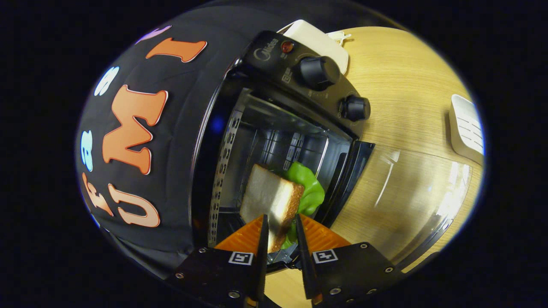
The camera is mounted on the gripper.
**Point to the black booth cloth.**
(171,149)

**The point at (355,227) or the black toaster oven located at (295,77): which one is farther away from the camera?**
point at (355,227)

